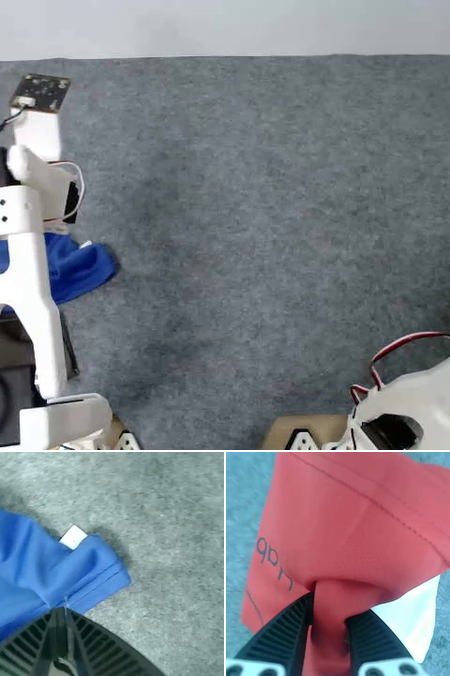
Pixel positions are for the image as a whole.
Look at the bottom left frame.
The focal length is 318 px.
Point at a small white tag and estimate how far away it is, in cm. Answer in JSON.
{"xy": [72, 537], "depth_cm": 23.1}
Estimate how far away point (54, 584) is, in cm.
21.2
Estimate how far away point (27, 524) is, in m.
0.223
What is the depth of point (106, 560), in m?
0.219
